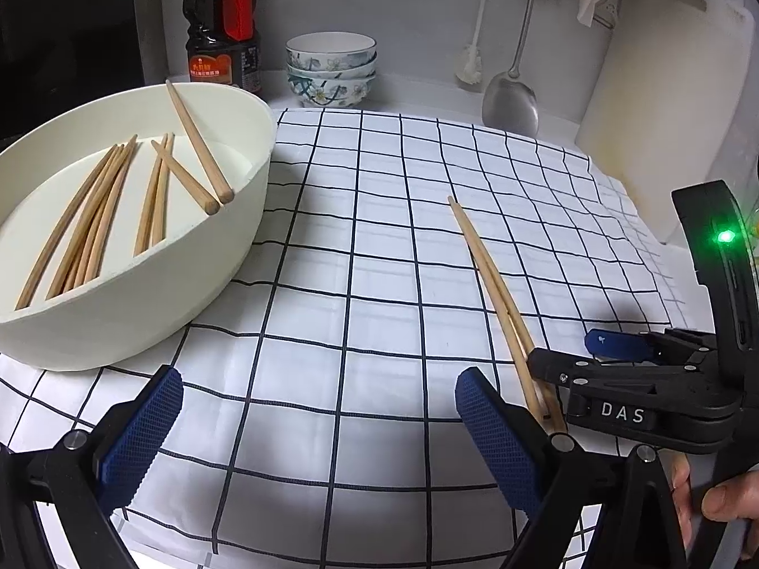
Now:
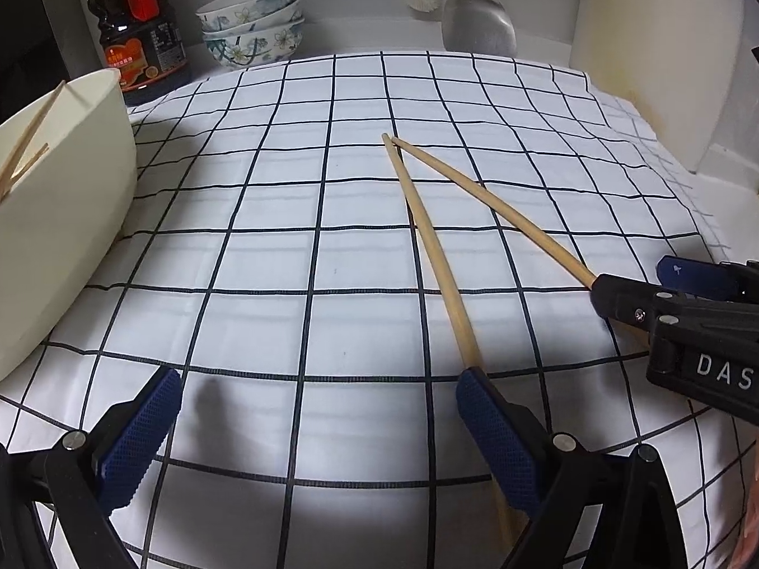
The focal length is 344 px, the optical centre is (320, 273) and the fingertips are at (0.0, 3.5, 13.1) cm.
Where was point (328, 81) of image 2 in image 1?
[397, 138]
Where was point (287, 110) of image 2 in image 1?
[368, 158]
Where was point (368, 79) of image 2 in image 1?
[427, 142]
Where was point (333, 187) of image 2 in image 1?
[419, 233]
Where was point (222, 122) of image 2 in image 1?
[314, 157]
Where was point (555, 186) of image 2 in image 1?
[560, 249]
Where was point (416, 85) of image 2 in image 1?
[464, 155]
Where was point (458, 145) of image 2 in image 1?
[496, 211]
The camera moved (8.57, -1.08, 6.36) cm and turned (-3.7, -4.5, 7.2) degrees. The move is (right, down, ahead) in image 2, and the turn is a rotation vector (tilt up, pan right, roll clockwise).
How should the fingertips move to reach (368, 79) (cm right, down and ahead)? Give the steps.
Same point in image 1: (427, 142)
Lens distortion: too large to triangulate
Estimated depth ≈ 27.4 cm
Right of the camera ≈ 4.4 cm
Down from the camera ≈ -17.6 cm
From the fingertips = (right, down, depth) - fingertips = (4.4, -17.6, 27.4) - (0.0, 3.5, 13.1) = (4.4, -21.1, 14.3) cm
Between the fingers? no
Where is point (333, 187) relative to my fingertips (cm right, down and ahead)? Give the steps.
Same point in image 1: (419, 233)
Lens distortion: small
With the camera's turn undone = (419, 233) rotated by (3.7, 4.5, -7.2) degrees = (443, 195)
Disparity in x = 443 - 333 = 110 px
Pixels from centre = 443 - 320 = 123 px
Depth = (focal length × move right - pixels from centre × move ahead) / disparity = (344 × 8.57 - 123 × 6.36) / 110 = (2948.08 - 782.28) / 110 = 2165.8 / 110 = 19.7 cm
Right of the camera ≈ 0.8 cm
Down from the camera ≈ -5.1 cm
From the fingertips = (right, down, depth) - fingertips = (0.8, -5.1, 19.7) - (0.0, 3.5, 13.1) = (0.8, -8.6, 6.6) cm
Between the fingers? no
